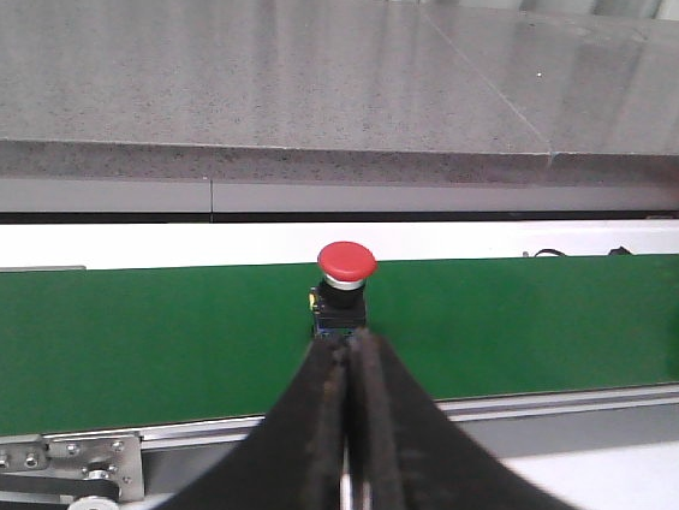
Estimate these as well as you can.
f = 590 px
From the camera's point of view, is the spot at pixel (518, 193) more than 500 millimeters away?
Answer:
Yes.
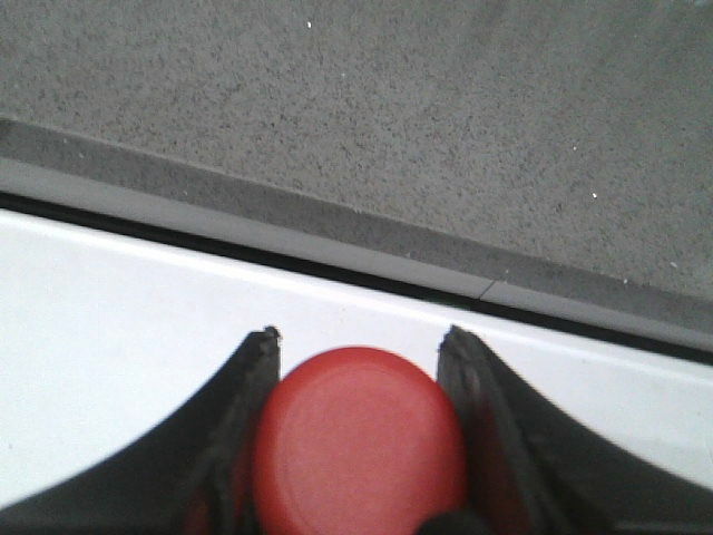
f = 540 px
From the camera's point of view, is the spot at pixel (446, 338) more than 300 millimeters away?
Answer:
No.
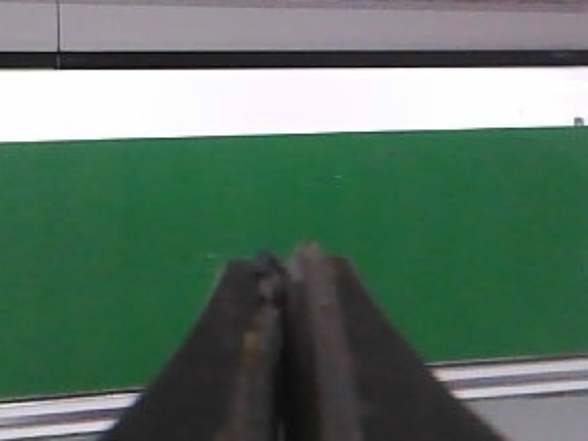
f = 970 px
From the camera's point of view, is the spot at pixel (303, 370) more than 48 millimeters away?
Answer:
Yes.
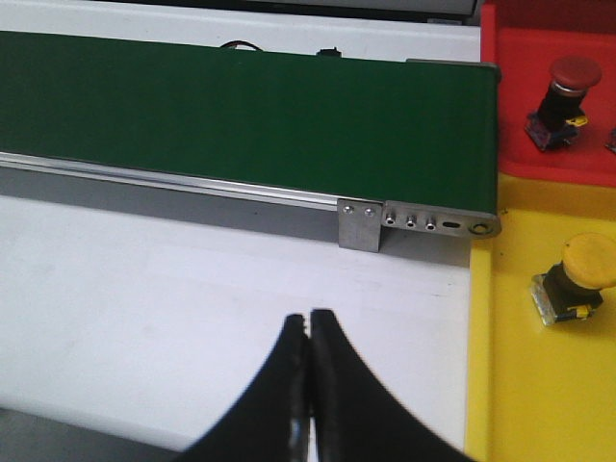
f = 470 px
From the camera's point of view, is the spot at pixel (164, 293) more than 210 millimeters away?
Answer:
Yes.
